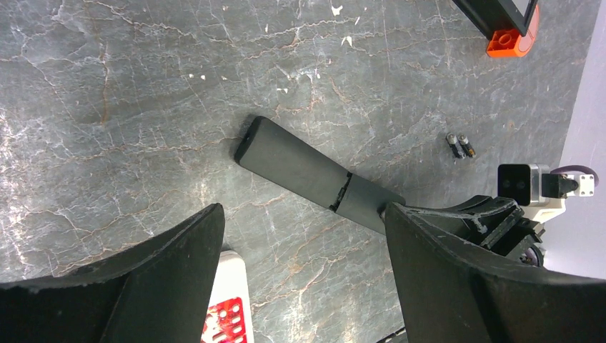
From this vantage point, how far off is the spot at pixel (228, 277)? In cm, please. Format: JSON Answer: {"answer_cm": 21.6}
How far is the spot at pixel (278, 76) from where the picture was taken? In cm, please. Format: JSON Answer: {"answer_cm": 22.2}
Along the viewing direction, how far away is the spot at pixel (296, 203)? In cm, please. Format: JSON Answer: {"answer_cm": 25.7}
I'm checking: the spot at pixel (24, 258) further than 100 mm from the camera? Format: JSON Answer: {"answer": true}
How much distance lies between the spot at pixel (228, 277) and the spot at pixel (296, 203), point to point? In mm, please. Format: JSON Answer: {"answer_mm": 78}
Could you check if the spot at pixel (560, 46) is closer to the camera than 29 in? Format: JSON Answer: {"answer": true}
